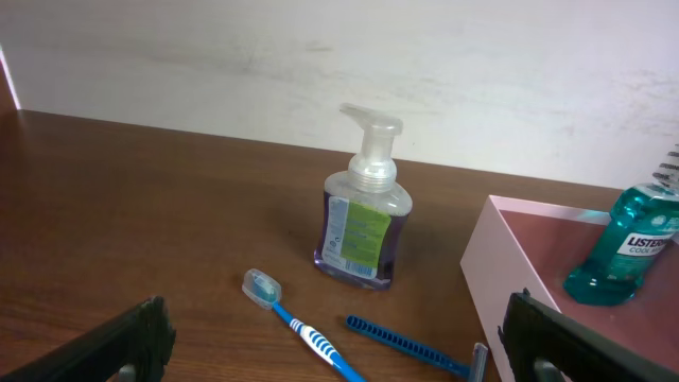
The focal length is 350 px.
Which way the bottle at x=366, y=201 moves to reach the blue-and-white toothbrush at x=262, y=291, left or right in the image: left.
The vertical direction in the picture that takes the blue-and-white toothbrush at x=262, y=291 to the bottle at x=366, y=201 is up.
